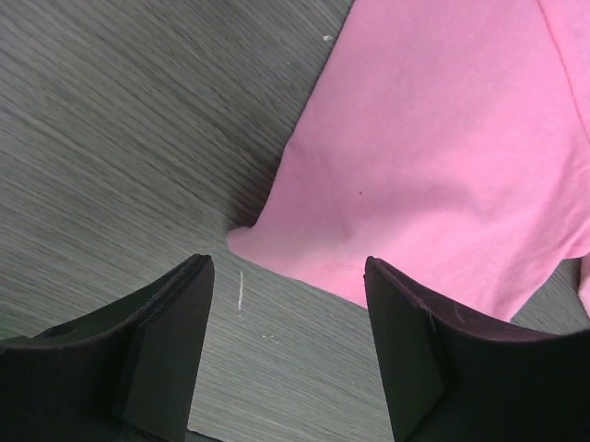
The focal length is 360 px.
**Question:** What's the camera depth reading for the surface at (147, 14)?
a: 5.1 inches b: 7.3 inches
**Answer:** a

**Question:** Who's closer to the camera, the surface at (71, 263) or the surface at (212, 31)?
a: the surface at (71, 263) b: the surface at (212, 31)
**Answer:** b

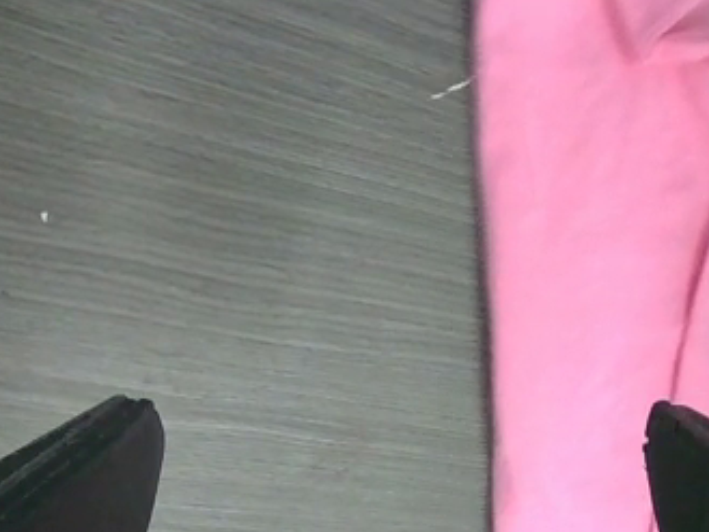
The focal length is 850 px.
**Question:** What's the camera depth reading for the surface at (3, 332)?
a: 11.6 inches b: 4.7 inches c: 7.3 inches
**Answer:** a

